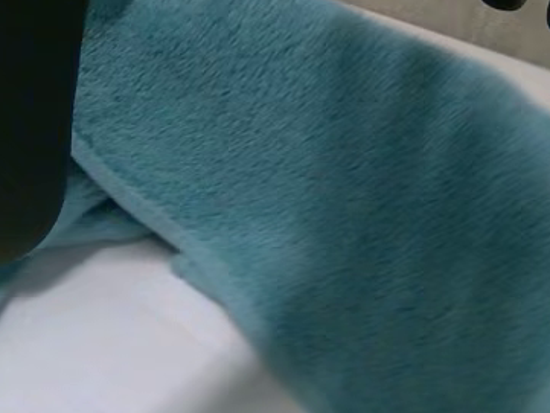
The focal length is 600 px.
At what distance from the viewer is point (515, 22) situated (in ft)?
2.034

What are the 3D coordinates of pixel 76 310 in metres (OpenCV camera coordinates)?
(-0.089, 0.046, 0.281)

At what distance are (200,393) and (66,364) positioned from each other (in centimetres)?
5.7

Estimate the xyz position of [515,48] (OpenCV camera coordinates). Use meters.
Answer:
(0.263, -0.173, 0.629)

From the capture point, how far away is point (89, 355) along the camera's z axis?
0.264 meters

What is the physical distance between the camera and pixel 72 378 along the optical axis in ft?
0.839

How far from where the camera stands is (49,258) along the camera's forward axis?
0.987 feet

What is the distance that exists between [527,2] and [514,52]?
5.5cm

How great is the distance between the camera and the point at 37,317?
0.276 meters

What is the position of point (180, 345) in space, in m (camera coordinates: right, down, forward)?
(-0.041, 0.060, 0.271)

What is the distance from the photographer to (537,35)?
612 mm

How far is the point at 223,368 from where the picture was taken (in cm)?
26.4

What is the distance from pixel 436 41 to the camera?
645 mm

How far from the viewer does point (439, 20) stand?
669 millimetres
